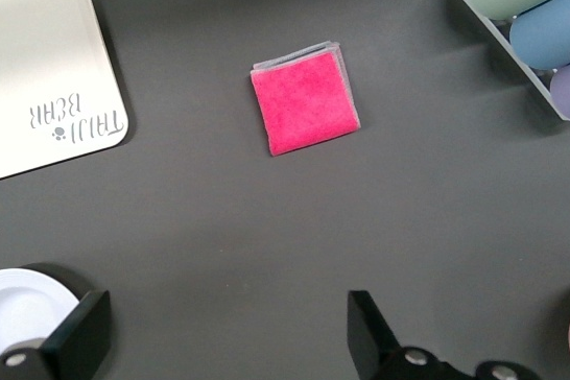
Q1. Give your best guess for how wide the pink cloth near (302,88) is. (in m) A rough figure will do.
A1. 0.12

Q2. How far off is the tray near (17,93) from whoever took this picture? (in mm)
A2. 573

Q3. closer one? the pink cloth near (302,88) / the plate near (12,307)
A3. pink cloth

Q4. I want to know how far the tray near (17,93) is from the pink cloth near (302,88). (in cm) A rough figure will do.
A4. 40

